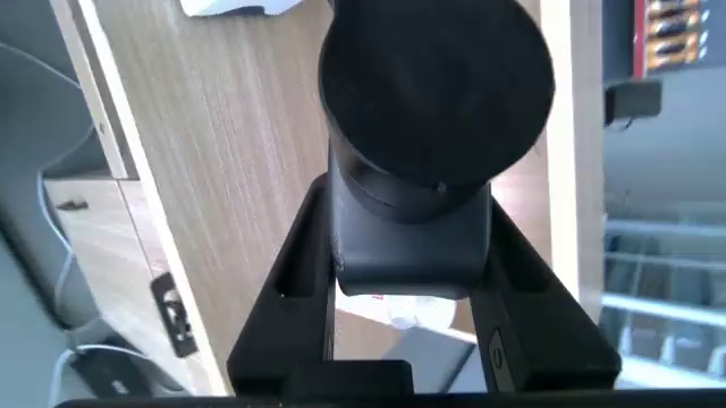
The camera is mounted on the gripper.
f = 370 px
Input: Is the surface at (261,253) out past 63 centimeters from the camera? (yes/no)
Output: no
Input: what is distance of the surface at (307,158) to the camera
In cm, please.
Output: ~45.4 centimeters
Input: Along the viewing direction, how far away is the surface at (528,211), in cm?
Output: ~52.4 centimeters
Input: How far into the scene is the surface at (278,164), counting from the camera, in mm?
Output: ~424 millimeters
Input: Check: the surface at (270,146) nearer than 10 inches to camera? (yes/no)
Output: no
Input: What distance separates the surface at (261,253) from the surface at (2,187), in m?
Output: ~0.685 meters
